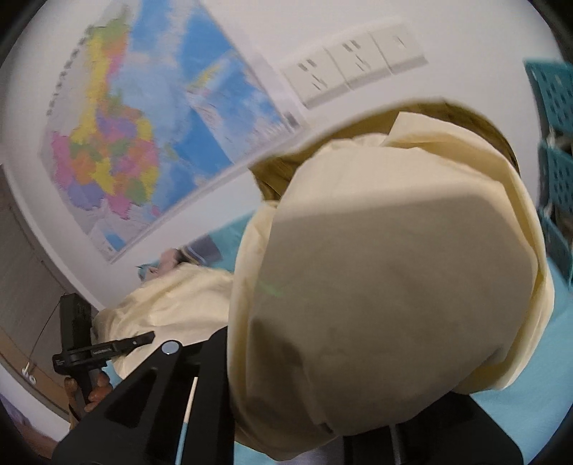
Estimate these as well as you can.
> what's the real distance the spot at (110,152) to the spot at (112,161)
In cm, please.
~2.9 centimeters
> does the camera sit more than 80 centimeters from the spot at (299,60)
No
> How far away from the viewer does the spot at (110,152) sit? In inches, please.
~17.2 inches
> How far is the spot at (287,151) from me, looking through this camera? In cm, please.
~44.2 centimeters
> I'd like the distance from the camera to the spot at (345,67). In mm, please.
~334 millimeters
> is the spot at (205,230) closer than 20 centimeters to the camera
No
